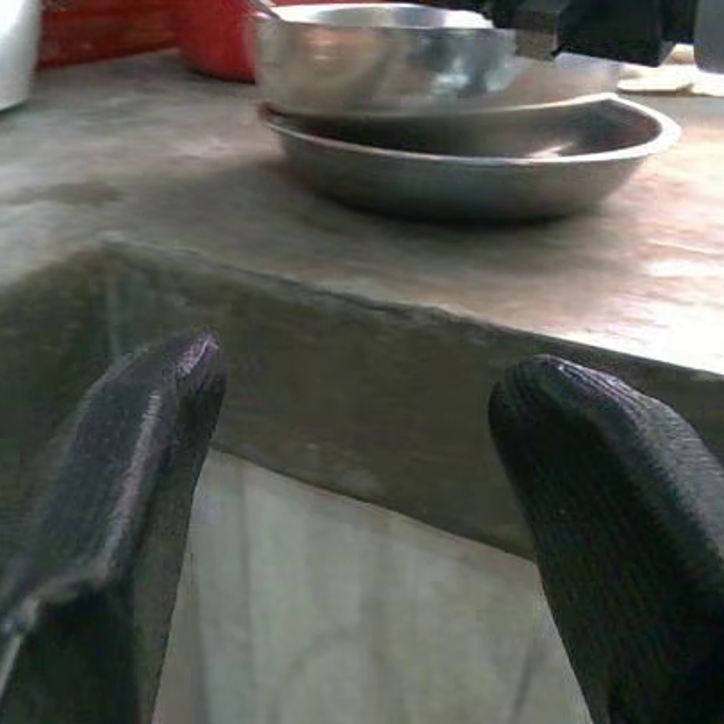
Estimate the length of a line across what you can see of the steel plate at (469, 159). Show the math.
Actual span ≈ 3.7 cm
Edges: (468, 115), (471, 221)
Span in the image = sqrt((471 - 468)^2 + (221 - 115)^2) = 106 px
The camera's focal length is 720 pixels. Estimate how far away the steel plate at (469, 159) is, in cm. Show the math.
Depth = focal length * actual span / span in the image = 720 * 3.7 / 106 = 25.1 cm
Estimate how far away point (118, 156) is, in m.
0.352
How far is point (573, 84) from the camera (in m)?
0.258
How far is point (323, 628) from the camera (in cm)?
31.4
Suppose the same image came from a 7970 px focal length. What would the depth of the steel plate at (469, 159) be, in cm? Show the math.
Depth = focal length * actual span / span in the image = 7970 * 3.7 / 106 = 278.2 cm
